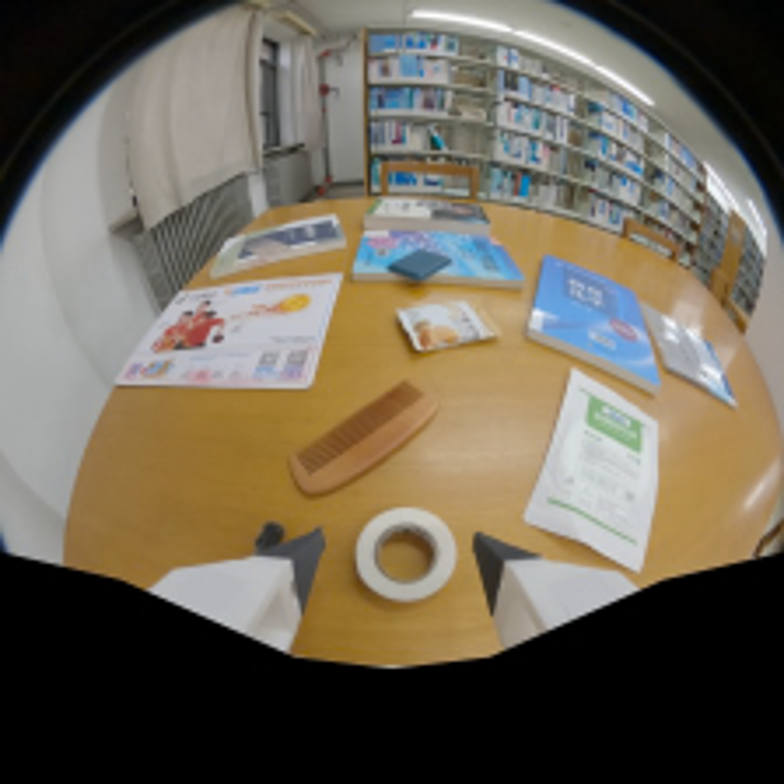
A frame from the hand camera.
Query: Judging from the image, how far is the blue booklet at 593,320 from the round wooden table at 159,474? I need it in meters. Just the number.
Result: 0.553
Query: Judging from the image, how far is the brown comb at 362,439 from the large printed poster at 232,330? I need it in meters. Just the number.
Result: 0.241
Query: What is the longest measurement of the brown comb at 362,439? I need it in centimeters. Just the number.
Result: 13.2
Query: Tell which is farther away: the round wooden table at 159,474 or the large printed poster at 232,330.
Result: large printed poster
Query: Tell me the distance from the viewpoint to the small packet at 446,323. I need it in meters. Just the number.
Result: 0.335
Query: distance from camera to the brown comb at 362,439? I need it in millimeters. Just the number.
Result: 246
